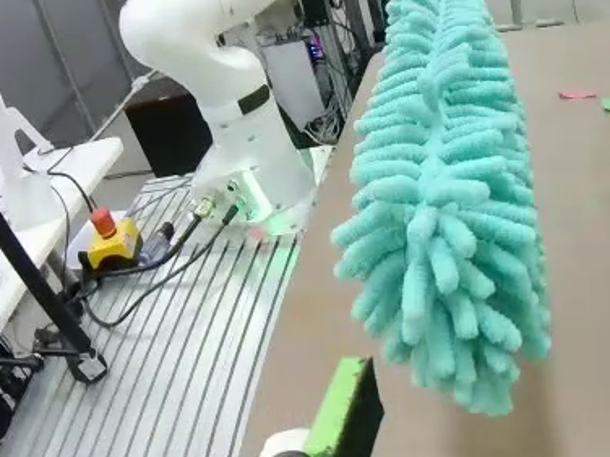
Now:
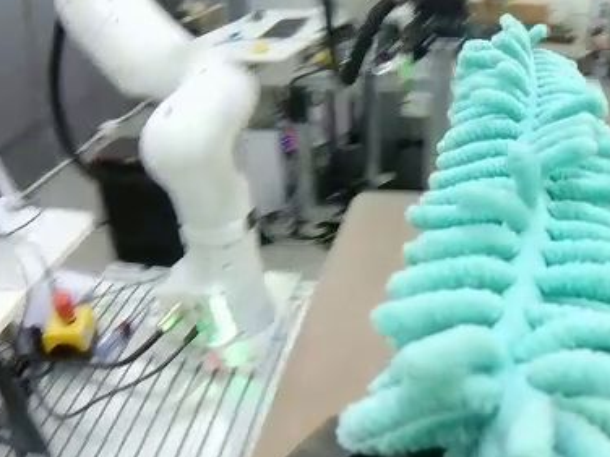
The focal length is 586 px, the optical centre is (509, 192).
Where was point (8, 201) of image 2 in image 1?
[40, 149]
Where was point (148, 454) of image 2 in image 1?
[197, 339]
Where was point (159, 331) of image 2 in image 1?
[197, 217]
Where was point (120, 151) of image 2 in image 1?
[152, 93]
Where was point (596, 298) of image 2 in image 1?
moved
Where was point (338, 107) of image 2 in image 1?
[358, 5]
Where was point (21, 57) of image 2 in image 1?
[40, 39]
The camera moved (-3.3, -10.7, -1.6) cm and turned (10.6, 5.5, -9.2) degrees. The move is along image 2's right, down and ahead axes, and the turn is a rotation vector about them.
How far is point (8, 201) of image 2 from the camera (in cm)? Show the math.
In image 1: (40, 149)
Lens distortion: too large to triangulate
Depth by eye ≈ 87.6 cm
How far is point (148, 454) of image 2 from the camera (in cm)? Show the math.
In image 1: (197, 339)
Lens distortion: too large to triangulate
Depth by eye ≈ 61.5 cm
